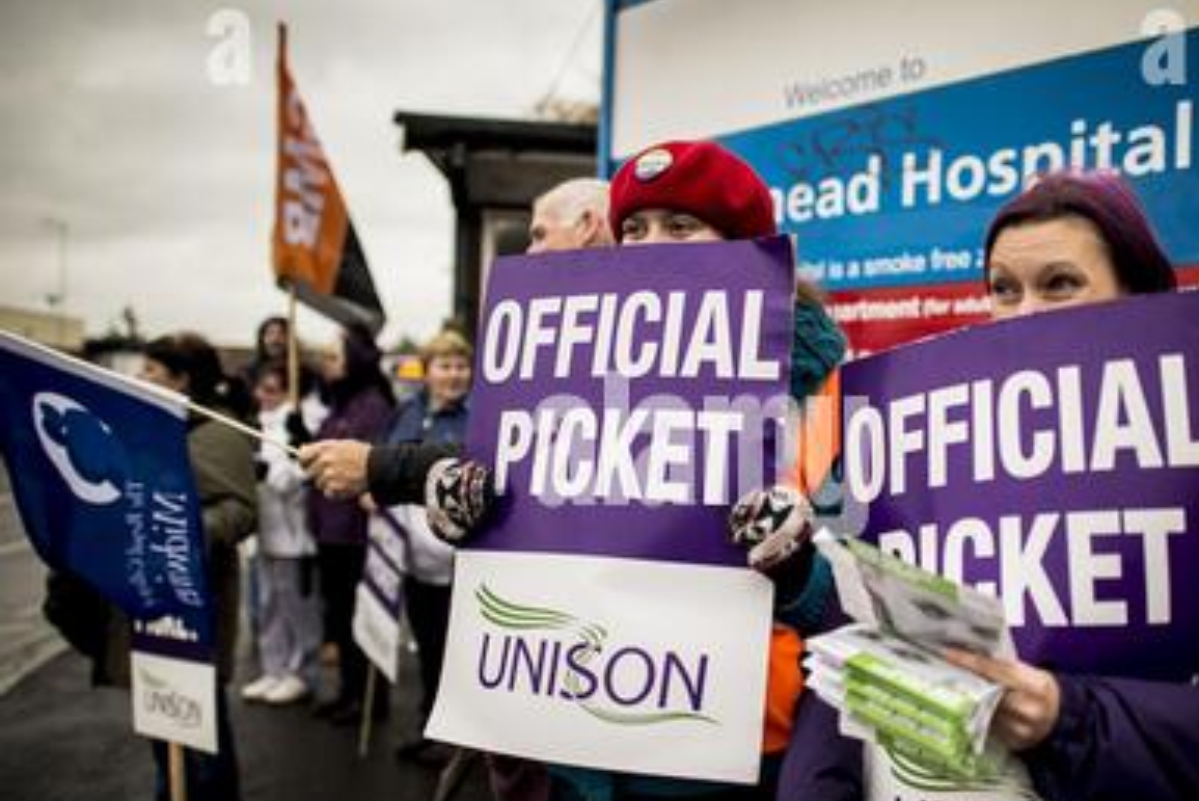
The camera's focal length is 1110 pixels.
Need depth of the dark trousers near 344,615 from the camera. I need it in feet.
Answer: Measured from the camera, the dark trousers near 344,615 is 15.2 feet away.
What's the distance from my viewpoint to the person in orange high-vis vest near 1125,721? I need it in feet.
Answer: Relative to the camera, the person in orange high-vis vest near 1125,721 sits at a depth of 3.6 feet.
Please tell me the depth of the black glove near 777,537 as seen from the camera. I need it in feet.
Answer: The z-distance from the camera to the black glove near 777,537 is 4.1 feet.
